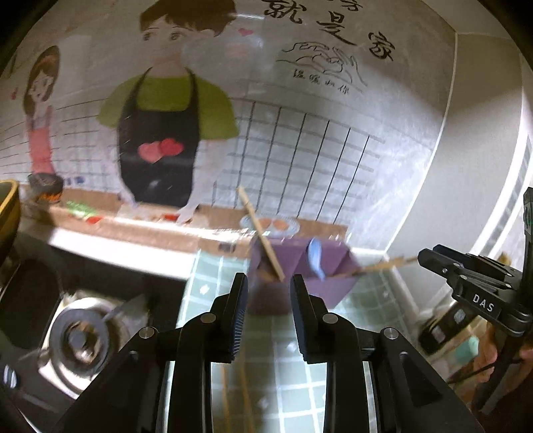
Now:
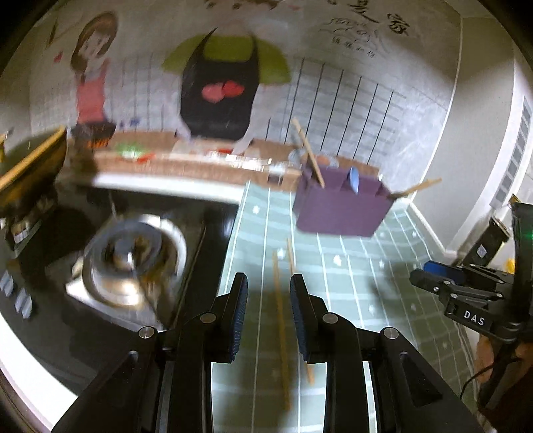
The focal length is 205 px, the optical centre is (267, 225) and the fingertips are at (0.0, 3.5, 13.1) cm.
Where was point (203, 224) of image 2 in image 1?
[148, 311]
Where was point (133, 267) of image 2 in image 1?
[89, 360]
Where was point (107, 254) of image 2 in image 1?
[64, 343]
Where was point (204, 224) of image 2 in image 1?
[149, 312]
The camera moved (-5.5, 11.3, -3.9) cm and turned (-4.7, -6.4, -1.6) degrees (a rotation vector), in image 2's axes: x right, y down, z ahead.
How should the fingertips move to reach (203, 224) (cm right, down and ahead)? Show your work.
Match in image 1: (148, 311)
Lens distortion: too large to triangulate
Depth ≈ 33.7 cm
Right of the camera ≈ -10.9 cm
Down from the camera ≈ -0.2 cm
From the fingertips = (right, down, depth) - fingertips = (-10.9, -0.2, 33.7) - (0.0, 3.5, 13.1) = (-10.9, -3.7, 20.6) cm
Is that point where the fingertips would close? no
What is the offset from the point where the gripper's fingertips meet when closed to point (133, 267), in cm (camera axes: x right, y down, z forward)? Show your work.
Match in image 1: (89, 360)
Lens distortion: too large to triangulate
Depth ≈ 22.1 cm
Right of the camera ≈ -17.5 cm
Down from the camera ≈ 5.5 cm
From the fingertips = (right, down, depth) - fingertips = (-17.5, 5.5, 22.1) - (0.0, 3.5, 13.1) = (-17.5, 2.0, 9.0) cm
Is that point where the fingertips would close? no
